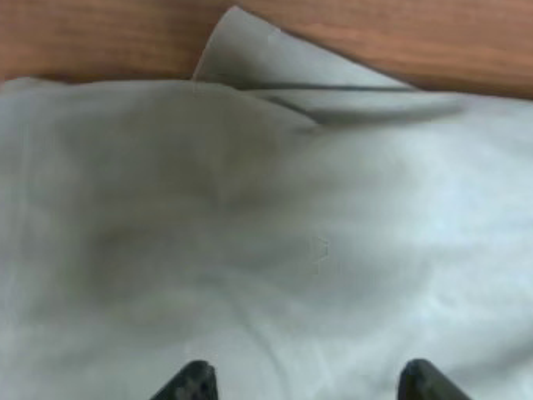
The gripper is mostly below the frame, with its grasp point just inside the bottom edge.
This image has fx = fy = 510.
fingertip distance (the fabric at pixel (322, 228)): 10.0 cm
